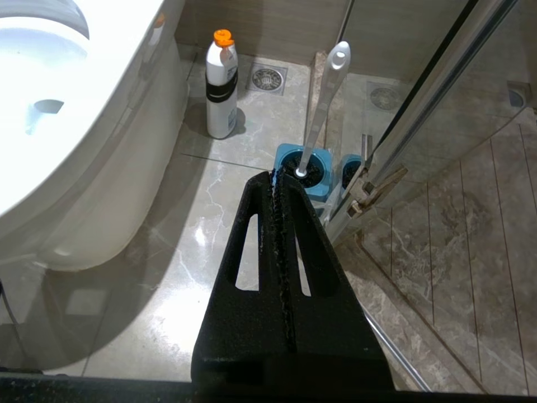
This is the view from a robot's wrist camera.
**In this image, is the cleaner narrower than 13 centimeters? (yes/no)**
Yes

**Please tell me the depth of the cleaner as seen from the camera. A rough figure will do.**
70 centimeters

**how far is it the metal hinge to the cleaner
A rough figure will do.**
38 centimeters

